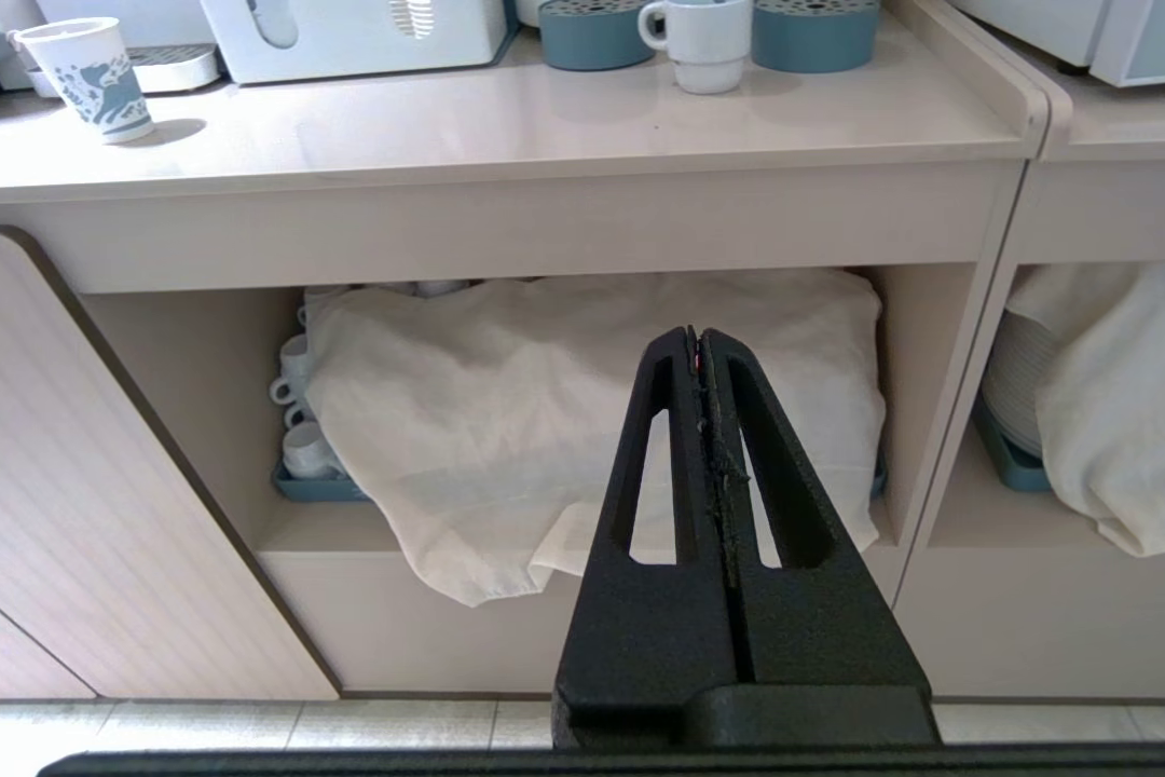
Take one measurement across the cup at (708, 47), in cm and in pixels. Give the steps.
Physical size ~ 8.7 cm
Edge pixels: (652, 47), (750, 47)
Apparent size = 750 - 652 = 98 px
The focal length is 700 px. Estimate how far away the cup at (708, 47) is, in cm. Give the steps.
Depth = focal length * physical size / apparent size = 700 * 8.7 / 98 = 62.1 cm
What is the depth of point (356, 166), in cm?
54.8
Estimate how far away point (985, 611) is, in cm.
91.0
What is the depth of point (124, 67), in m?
0.608
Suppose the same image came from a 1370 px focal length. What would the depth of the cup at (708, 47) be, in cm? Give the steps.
Depth = focal length * physical size / apparent size = 1370 * 8.7 / 98 = 121.6 cm
